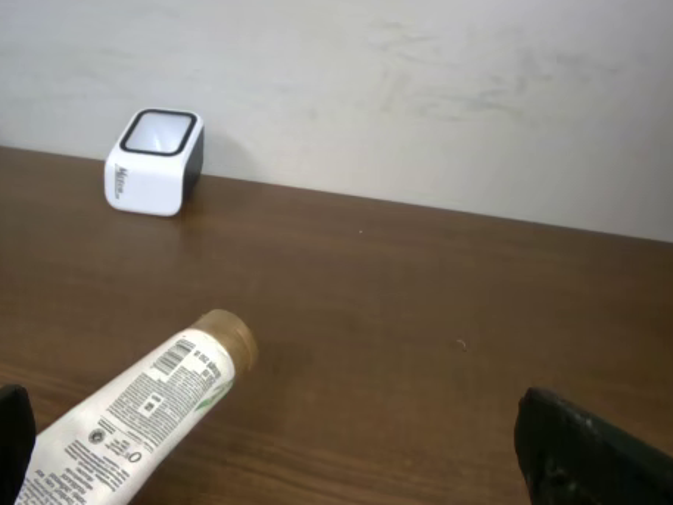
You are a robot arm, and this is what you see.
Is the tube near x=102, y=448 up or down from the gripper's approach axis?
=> down
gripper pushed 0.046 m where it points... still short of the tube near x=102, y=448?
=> yes
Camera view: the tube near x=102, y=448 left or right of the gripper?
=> left
